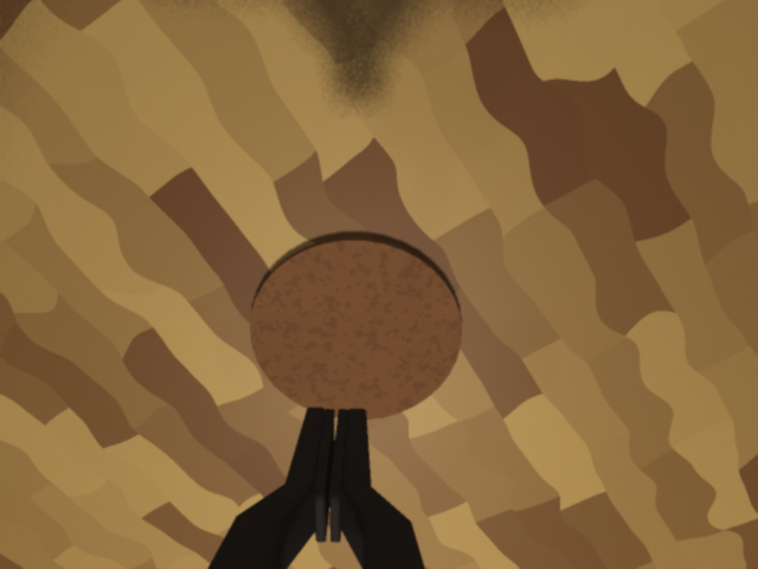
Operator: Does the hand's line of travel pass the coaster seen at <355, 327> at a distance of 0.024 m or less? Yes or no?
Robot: No.
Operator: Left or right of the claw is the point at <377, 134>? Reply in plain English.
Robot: With respect to the fingers, the point at <377, 134> is located on the right.
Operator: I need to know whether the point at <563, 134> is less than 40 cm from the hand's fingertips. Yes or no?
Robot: Yes.
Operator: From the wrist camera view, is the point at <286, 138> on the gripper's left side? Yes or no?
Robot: Yes.
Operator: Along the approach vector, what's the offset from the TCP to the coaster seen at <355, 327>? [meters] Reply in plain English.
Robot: Measured along the approach axis, the fingertips are short of the coaster seen at <355, 327> by 0.107 m.
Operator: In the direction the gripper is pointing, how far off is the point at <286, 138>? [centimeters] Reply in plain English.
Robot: Depth-wise, along the approach, the point at <286, 138> lies in front of the fingers by 11.3 cm.
